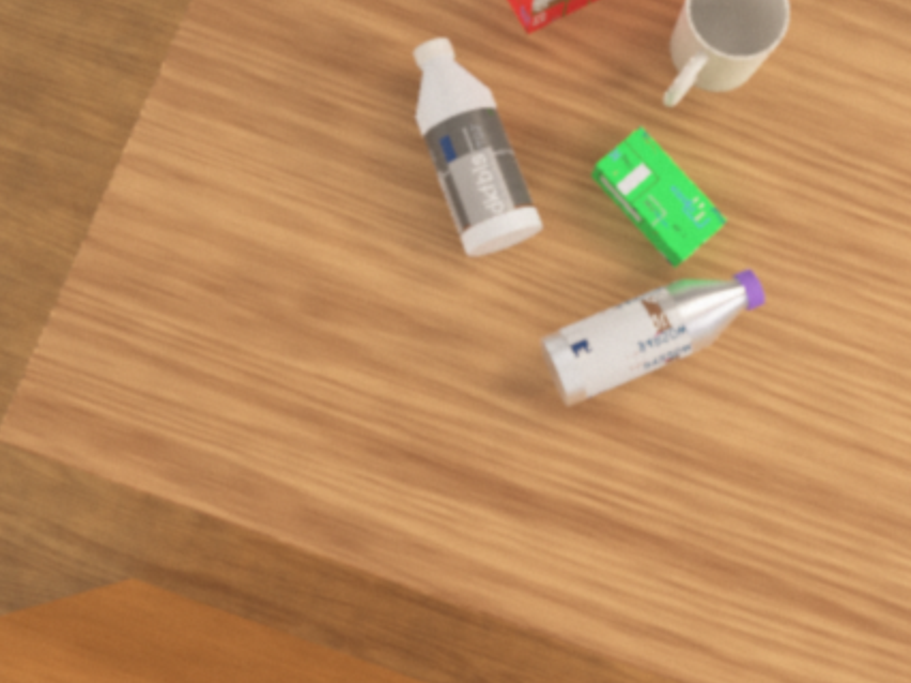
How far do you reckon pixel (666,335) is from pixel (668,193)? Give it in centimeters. 11.5
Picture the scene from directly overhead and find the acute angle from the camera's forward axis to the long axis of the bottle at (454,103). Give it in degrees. 21
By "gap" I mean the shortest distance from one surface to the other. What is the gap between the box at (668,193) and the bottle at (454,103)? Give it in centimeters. 5.7
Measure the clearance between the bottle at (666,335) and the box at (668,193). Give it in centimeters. 1.3
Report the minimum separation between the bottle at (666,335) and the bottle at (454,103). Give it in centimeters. 7.9
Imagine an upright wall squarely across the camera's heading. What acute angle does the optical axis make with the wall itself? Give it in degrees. 7
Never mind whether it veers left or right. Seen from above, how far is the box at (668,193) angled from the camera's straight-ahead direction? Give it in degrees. 42
